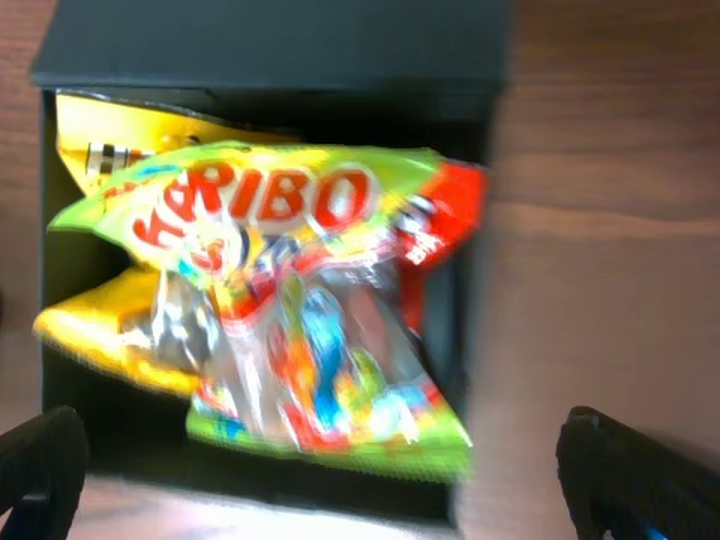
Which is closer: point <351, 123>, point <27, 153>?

point <351, 123>

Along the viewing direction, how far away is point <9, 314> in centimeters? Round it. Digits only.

30

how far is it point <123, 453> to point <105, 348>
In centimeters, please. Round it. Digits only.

5

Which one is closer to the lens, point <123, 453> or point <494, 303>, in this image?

point <123, 453>

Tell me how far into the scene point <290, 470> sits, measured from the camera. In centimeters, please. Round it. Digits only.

24

